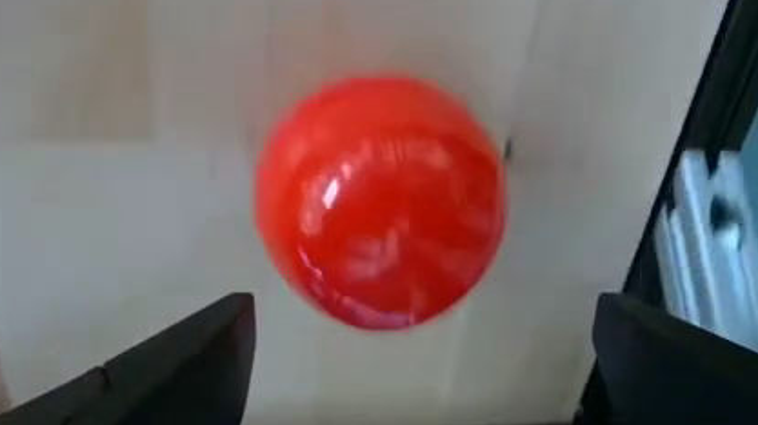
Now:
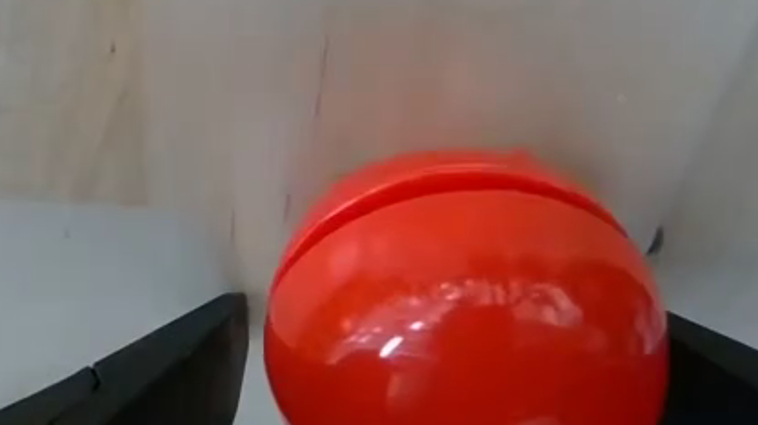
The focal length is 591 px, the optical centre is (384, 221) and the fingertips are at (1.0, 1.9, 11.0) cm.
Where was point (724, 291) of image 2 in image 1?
[563, 184]
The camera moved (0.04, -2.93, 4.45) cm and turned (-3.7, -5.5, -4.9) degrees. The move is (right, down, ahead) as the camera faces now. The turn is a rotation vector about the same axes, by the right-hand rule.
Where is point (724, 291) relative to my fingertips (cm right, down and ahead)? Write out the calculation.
In image 1: (563, 184)
Lens distortion: small
Corrected for the turn = (563, 184) rotated by (3.7, 5.5, 4.9) degrees = (632, 162)
Parallax in y = 162 - 291 = -129 px
Pixels from centre = 162 - 221 = -59 px
Depth = (focal length * move down - pixels from centre * move ahead) / parallax = (591 * (-2.93) - (-59) * 4.45) / (-129) = (-1731.63 - (-262.55)) / (-129) = -1469.08 / (-129) = 11.4 cm
Right of the camera = (x - centre x) * depth / focal length = (724 - 384) * 11.4 / 591 = 6.6 cm
Down from the camera = (y - centre y) * depth / focal length = (291 - 221) * 11.4 / 591 = 1.4 cm
From the fingertips = (right, down, depth) - fingertips = (6.6, 1.4, 11.4) - (1.0, 1.9, 11.0) = (5.6, -0.5, 0.4) cm
Between the fingers? no
